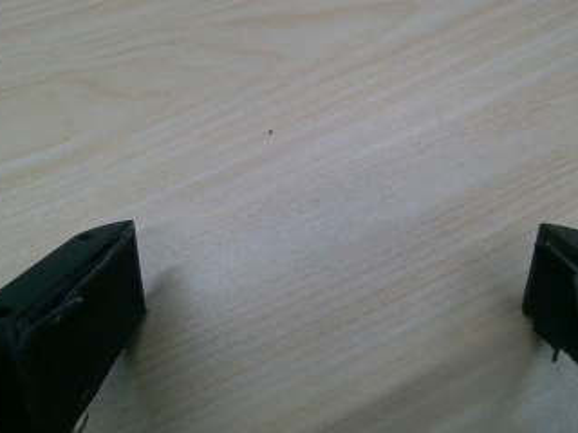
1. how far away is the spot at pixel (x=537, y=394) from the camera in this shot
8.7 cm
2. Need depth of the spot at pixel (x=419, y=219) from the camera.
10.7 cm
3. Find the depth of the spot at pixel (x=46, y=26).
14.5 cm
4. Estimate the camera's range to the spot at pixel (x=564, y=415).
8.5 cm
